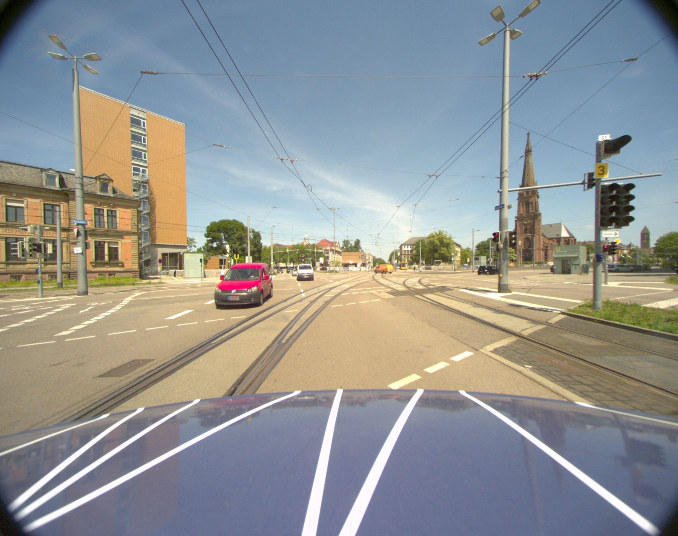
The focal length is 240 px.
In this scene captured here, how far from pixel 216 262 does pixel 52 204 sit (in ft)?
140

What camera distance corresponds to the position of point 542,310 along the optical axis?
8087mm

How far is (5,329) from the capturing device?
23.7ft

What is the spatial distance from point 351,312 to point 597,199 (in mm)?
7700

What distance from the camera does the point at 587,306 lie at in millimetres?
7960

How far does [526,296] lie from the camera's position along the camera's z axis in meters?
11.7

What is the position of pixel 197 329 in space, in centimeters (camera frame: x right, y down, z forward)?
(-403, 166, 671)

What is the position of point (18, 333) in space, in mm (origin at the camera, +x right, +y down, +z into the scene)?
(-9233, 1792, 6834)

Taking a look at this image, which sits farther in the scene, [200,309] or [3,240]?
[3,240]

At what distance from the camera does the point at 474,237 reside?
48639mm

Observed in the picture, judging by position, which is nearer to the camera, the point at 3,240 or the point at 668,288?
the point at 668,288

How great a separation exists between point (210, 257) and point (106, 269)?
35111 millimetres

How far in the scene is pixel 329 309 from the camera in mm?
9611

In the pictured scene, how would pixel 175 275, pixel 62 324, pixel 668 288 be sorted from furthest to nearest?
pixel 175 275 → pixel 668 288 → pixel 62 324

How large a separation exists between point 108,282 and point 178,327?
97.3ft

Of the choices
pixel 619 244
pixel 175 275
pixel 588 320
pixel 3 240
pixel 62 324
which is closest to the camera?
pixel 588 320

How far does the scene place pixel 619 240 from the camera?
18.7 meters

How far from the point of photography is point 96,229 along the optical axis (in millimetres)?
29538

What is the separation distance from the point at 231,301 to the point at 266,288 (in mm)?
2097

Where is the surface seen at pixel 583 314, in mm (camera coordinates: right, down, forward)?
(7323, 1306, 7177)

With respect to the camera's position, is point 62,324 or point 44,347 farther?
point 62,324

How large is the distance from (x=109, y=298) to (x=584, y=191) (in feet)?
85.6

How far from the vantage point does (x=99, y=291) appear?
19.4 meters
